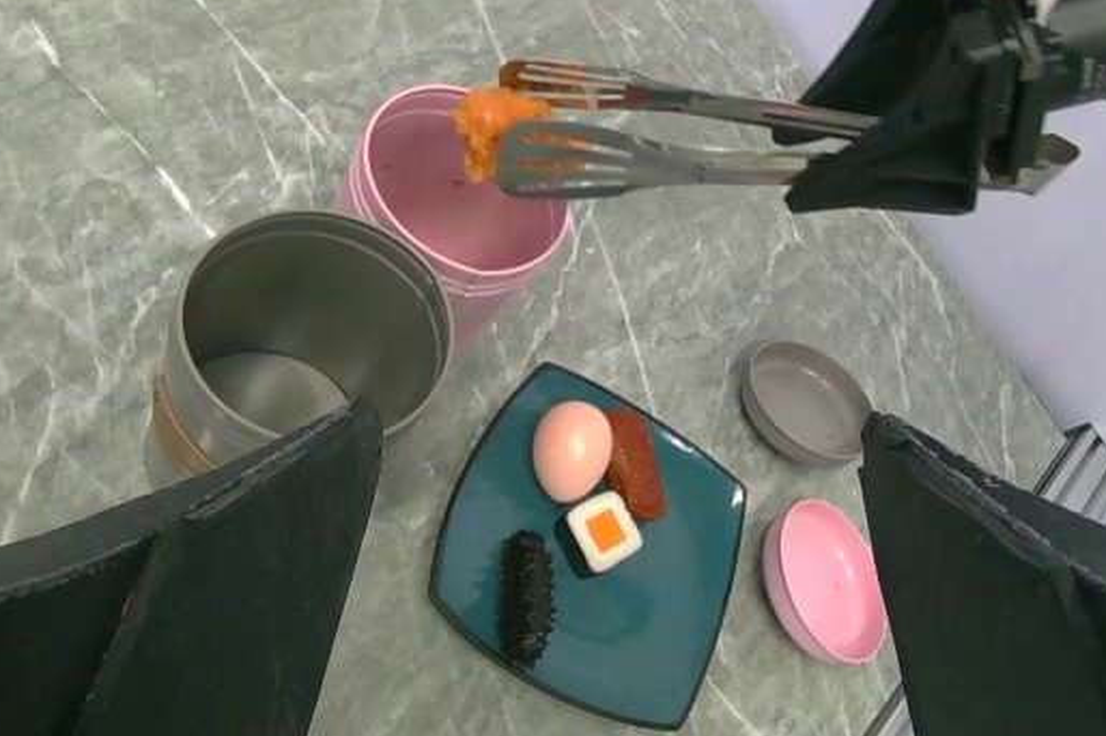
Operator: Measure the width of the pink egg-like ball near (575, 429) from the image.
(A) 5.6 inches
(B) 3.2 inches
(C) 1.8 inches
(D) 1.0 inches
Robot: C
